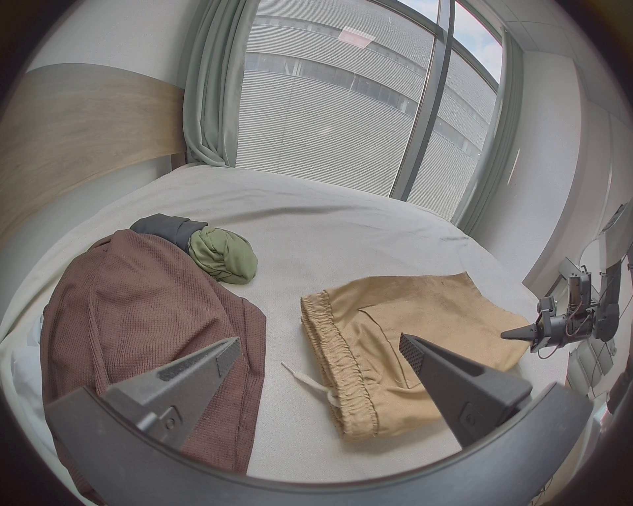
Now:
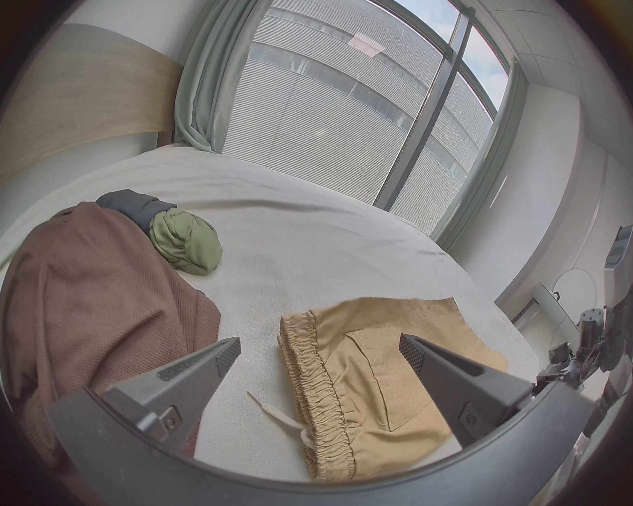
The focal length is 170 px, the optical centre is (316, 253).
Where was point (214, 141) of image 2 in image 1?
[227, 156]
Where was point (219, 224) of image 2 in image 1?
[249, 236]
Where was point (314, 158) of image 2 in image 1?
[324, 157]
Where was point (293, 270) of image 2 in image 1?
[324, 270]
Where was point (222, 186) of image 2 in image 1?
[244, 199]
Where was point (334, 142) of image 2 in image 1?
[342, 139]
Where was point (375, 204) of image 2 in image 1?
[391, 194]
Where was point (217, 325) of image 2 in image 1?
[264, 326]
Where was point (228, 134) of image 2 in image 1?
[238, 146]
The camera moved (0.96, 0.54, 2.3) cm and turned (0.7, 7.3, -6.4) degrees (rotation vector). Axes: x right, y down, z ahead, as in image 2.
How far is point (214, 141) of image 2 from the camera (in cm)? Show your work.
Match in image 1: (227, 156)
Lens distortion: too large to triangulate
Depth by eye ≈ 81.9 cm
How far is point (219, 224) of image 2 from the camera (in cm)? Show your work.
Match in image 1: (249, 236)
Lens distortion: too large to triangulate
Depth by eye ≈ 31.1 cm
